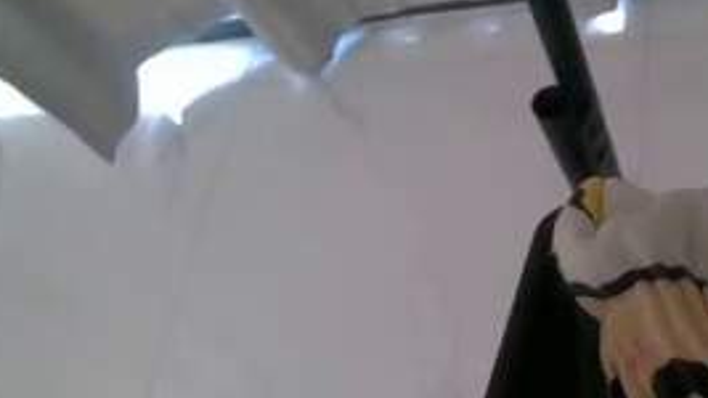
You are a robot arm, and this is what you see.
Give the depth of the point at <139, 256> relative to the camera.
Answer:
5.4 feet
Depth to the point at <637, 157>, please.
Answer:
4.2 feet
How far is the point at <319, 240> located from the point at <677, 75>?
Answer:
2.1 feet
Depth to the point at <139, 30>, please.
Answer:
5.7 feet
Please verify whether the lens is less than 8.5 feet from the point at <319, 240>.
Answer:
yes
